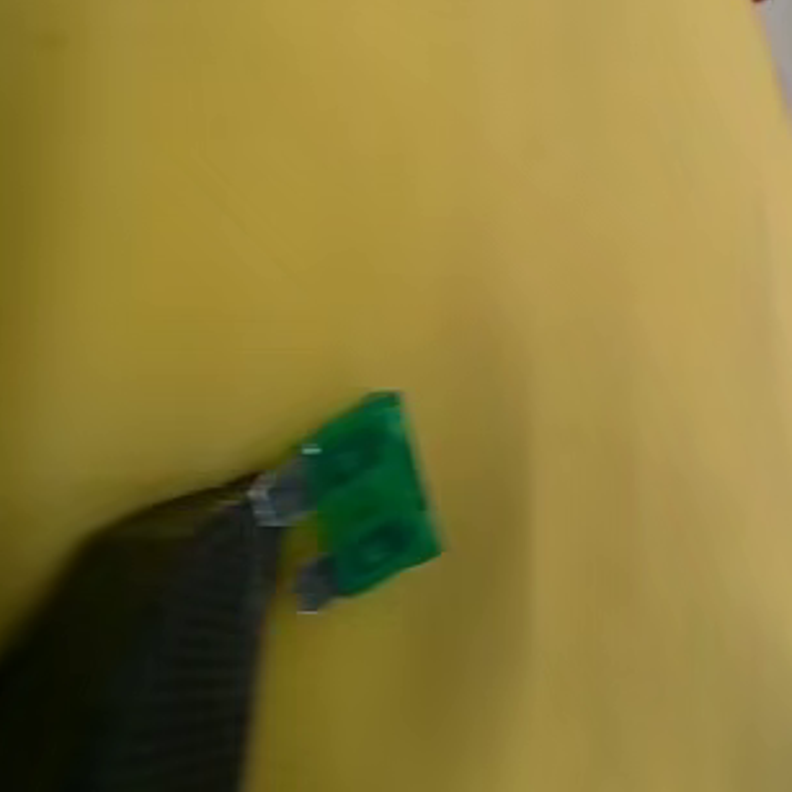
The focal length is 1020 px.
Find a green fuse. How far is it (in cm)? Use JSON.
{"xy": [346, 481], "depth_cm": 9.8}
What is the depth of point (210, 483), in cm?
9.3
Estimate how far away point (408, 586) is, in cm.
11.8
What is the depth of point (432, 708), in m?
0.119
